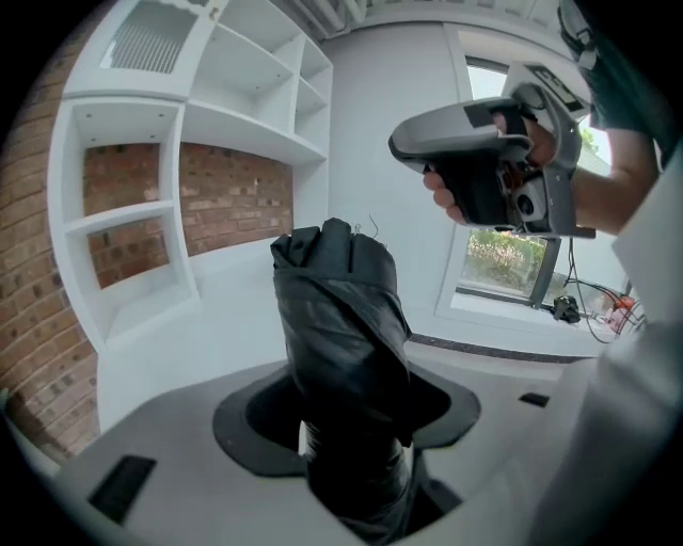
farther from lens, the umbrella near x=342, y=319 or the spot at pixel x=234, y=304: The spot at pixel x=234, y=304.
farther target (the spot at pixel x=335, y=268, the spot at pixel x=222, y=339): The spot at pixel x=222, y=339.
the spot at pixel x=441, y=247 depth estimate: 860 mm.
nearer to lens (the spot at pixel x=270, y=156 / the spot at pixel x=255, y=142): The spot at pixel x=255, y=142.
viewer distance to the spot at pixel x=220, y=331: 257 mm.
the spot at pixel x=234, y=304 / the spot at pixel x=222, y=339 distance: 122 mm.
